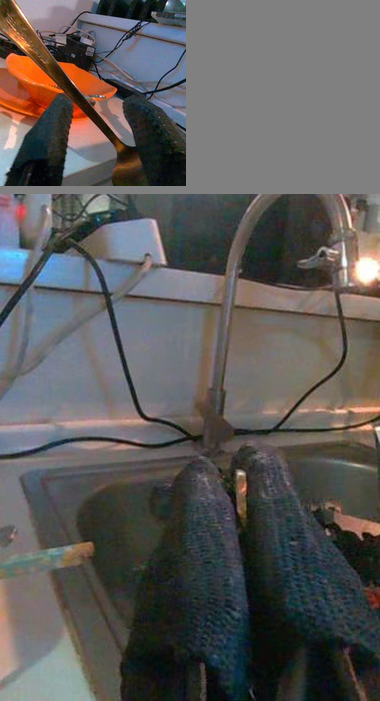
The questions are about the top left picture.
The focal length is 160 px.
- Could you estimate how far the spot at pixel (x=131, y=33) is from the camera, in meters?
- 0.450 m
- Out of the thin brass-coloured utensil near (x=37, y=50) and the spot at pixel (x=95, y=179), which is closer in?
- The thin brass-coloured utensil near (x=37, y=50)
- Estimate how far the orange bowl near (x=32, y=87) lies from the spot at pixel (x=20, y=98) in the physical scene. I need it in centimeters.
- 7.0 cm
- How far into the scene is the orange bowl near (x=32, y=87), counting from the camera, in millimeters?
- 204 mm
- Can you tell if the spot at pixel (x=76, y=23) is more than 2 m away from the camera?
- No
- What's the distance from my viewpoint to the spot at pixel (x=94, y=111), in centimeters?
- 12.2 cm
